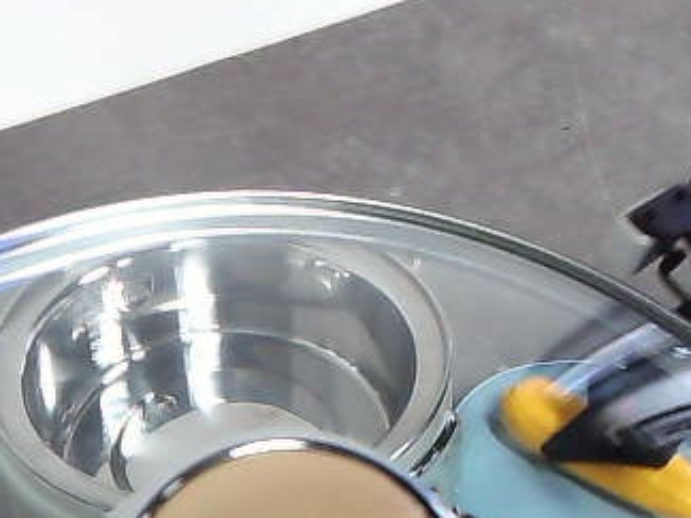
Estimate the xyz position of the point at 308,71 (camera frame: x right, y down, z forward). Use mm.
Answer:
(-37, -182, 969)

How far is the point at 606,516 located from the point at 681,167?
391 mm

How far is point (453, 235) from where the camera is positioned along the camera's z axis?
0.763ft

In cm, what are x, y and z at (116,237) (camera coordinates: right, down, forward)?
(-5.1, -0.5, 21.5)

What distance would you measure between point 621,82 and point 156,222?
0.815 metres

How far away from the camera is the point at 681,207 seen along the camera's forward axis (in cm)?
47.2

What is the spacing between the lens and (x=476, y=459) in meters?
0.587

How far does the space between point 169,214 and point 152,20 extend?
75.5 cm

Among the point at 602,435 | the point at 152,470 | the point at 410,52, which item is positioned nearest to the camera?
the point at 152,470

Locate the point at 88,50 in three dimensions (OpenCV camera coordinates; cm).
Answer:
(-23.7, -19.2, 90.5)

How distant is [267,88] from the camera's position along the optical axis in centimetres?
94.2

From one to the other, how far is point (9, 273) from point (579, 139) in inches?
28.95

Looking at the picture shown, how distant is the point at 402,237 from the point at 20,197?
2.078 ft

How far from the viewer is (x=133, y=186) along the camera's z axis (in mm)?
813

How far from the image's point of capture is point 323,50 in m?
1.000

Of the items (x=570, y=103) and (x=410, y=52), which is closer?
(x=570, y=103)

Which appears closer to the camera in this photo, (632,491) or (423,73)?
(632,491)

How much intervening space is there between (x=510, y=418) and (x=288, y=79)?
1.640 feet

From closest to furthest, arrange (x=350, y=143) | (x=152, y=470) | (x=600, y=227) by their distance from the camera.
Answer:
(x=152, y=470), (x=600, y=227), (x=350, y=143)

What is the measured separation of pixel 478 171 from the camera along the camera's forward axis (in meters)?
0.841

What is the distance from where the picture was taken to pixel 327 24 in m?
1.052

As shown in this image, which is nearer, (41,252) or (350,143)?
(41,252)

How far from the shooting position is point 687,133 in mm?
892
